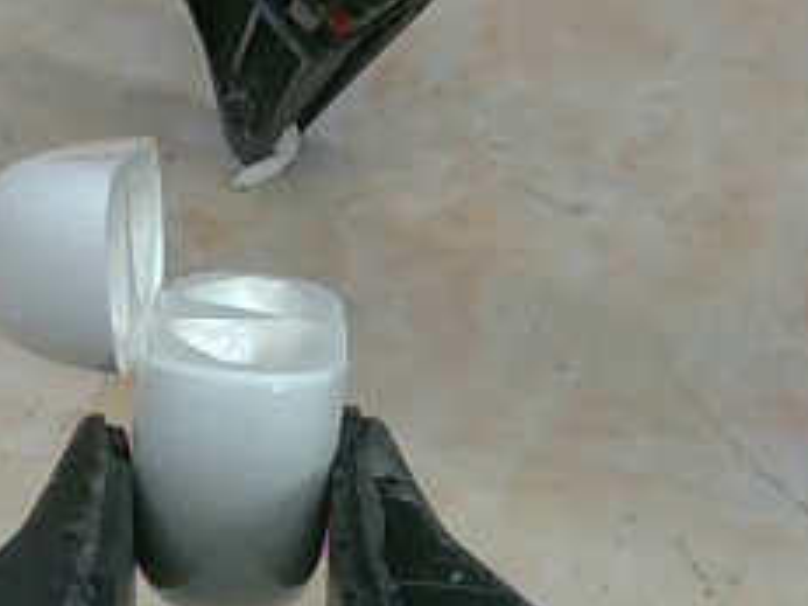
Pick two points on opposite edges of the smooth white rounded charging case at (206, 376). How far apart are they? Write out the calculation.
Physical span ≈ 4.6 cm
Edges: (67, 149), (317, 558)
Span in pixels = sqrt((317 - 67)^2 + (558 - 149)^2) = 479 px
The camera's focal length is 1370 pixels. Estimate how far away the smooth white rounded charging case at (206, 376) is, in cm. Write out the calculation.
Distance from the camera = focal length * physical span / span in pixels = 1370 * 4.6 / 479 = 13.2 cm
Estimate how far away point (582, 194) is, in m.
0.44
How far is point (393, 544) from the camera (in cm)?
10.7
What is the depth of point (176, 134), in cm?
46.5
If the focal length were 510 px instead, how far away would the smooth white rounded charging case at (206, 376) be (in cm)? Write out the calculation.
Distance from the camera = focal length * physical span / span in pixels = 510 * 4.6 / 479 = 4.9 cm
